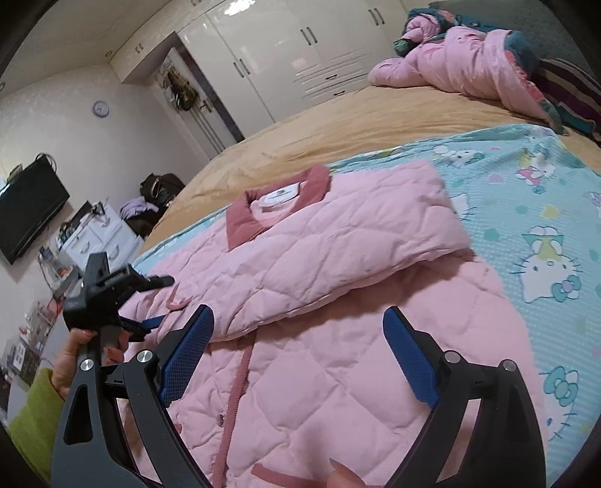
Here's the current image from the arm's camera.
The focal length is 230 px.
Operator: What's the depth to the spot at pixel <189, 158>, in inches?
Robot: 114
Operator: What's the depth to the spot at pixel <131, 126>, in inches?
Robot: 75
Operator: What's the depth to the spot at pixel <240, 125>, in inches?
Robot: 91
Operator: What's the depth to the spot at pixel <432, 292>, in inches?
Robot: 7
